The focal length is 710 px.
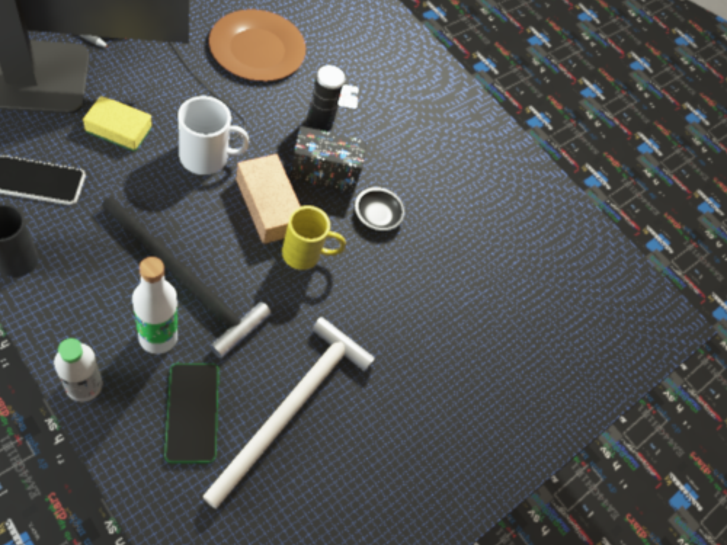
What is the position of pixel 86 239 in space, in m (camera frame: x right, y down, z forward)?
(-0.466, -0.056, 1.175)

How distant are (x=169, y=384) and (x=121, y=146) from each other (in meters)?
0.47

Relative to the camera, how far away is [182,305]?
115.5 cm

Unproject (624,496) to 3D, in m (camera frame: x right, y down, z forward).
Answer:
(0.744, 0.640, 2.066)

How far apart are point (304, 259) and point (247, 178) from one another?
0.18 metres

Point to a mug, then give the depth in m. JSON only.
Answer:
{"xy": [310, 228], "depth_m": 1.235}

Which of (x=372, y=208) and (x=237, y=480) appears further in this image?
(x=372, y=208)

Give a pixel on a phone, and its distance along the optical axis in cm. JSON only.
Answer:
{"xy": [35, 180], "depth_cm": 119.7}

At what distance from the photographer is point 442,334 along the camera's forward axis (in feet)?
4.04

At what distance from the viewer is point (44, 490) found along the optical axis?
174.0cm

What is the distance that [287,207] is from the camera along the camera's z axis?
1.23 meters

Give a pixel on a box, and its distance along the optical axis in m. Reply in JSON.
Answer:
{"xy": [327, 159], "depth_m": 1.263}

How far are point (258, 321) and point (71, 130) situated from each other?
0.51 meters

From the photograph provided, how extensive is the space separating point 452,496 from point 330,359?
0.28 m

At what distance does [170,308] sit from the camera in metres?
1.00

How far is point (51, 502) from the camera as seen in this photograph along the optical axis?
173.1cm

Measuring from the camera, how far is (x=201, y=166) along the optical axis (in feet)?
4.14

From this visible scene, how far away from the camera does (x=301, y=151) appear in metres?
1.26

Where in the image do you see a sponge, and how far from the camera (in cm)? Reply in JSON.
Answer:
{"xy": [118, 124], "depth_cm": 125.5}
